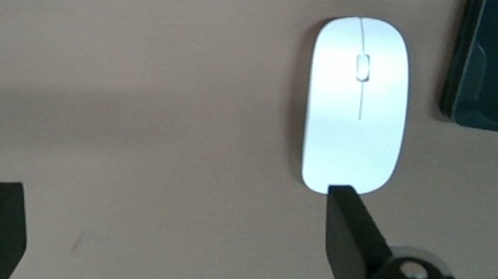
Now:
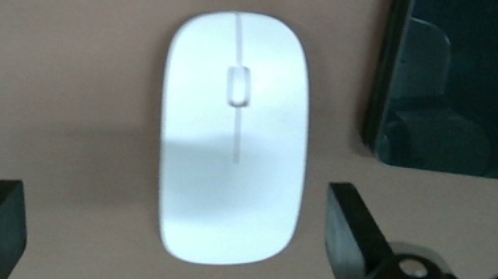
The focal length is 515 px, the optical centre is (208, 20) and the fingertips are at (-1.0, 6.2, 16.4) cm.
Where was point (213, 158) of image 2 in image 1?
[344, 117]
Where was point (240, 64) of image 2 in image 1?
[363, 52]
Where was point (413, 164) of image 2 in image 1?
[478, 125]
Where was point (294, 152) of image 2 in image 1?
[398, 116]
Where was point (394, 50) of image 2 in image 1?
[466, 46]
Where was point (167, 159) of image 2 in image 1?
[311, 118]
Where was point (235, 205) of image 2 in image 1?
[356, 151]
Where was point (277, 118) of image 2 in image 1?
[388, 91]
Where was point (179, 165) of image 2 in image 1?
[320, 122]
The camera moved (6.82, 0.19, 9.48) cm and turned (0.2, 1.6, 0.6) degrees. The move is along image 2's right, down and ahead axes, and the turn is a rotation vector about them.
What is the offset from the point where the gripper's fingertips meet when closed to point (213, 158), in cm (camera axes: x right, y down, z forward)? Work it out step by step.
In image 1: (344, 117)
Lens distortion: small
With the camera's turn undone = (344, 117) rotated by (-0.2, -1.6, -0.6) degrees = (330, 117)
Disparity in x = 330 - 213 = 117 px
Pixels from centre = 330 - 208 = 122 px
Depth = (focal length * move right - pixels from centre * move ahead) / disparity = (515 * 6.82 - 122 * 9.48) / 117 = (3512.3 - 1156.56) / 117 = 2355.74 / 117 = 20.1 cm
Right of the camera = (x - centre x) * depth / focal length = (213 - 208) * 20.1 / 515 = 0.2 cm
Down from the camera = (y - centre y) * depth / focal length = (158 - 20) * 20.1 / 515 = 5.4 cm
Offset = (right, down, depth) - fingertips = (0.2, 5.4, 20.1) - (-1.0, 6.2, 16.4) = (1.2, -0.8, 3.7) cm
Between the fingers? no
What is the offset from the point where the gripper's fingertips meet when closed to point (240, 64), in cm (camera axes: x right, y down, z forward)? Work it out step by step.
In image 1: (363, 52)
Lens distortion: small
With the camera's turn undone = (363, 52) rotated by (-0.2, -1.6, -0.6) degrees = (348, 52)
Disparity in x = 348 - 240 = 108 px
Pixels from centre = 348 - 208 = 140 px
Depth = (focal length * move right - pixels from centre * move ahead) / disparity = (515 * 6.82 - 140 * 9.48) / 108 = (3512.3 - 1327.2) / 108 = 2185.1 / 108 = 20.2 cm
Right of the camera = (x - centre x) * depth / focal length = (240 - 208) * 20.2 / 515 = 1.3 cm
Down from the camera = (y - centre y) * depth / focal length = (64 - 20) * 20.2 / 515 = 1.7 cm
Offset = (right, down, depth) - fingertips = (1.3, 1.7, 20.2) - (-1.0, 6.2, 16.4) = (2.3, -4.5, 3.8) cm
Between the fingers? no
